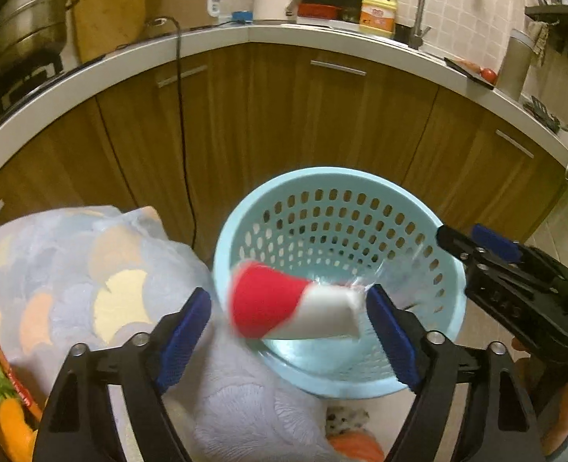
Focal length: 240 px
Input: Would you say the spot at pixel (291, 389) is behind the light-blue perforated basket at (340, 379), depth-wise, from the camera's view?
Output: no
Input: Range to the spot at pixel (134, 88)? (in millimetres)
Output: 322 millimetres
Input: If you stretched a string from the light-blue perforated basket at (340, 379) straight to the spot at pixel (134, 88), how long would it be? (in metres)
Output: 0.519 metres
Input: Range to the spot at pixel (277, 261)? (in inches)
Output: 14.6 inches
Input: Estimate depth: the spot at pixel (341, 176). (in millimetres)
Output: 303 millimetres
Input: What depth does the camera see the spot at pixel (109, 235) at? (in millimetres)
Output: 157 millimetres
